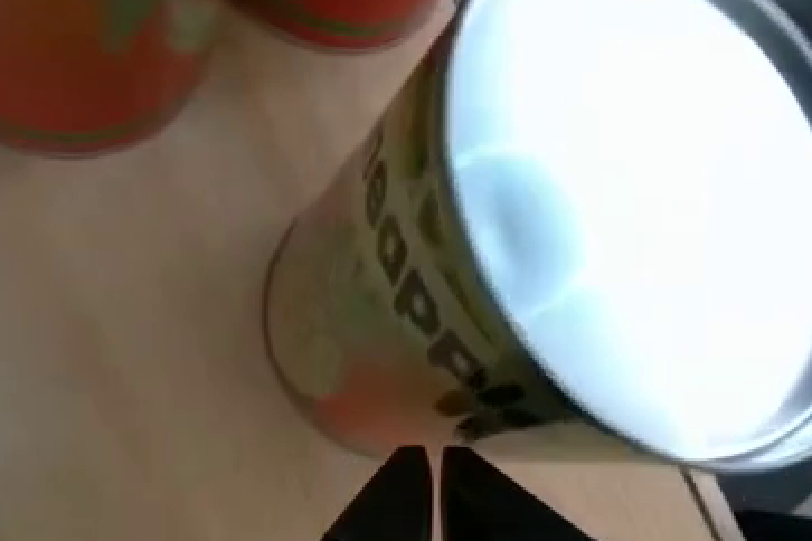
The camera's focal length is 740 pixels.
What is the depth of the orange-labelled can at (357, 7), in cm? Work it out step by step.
True size ≈ 4.5 cm
Endpoints: (242, 7), (432, 7)
Size in the image = 432 − 242 = 190 px
Depth = focal length × true size / size in the image = 740 × 4.5 / 190 = 17.5 cm
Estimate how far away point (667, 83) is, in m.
0.096
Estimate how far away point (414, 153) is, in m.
0.089
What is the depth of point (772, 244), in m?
0.100
